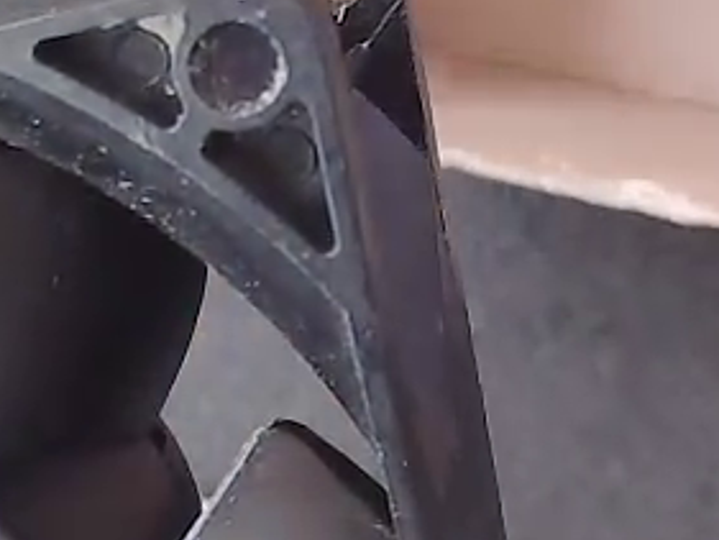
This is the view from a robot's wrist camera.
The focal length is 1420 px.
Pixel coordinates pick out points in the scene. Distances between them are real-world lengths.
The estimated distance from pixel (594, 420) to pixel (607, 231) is 1.9 inches.
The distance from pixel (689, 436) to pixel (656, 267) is 1.7 inches.
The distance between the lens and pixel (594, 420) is 13.5 inches.
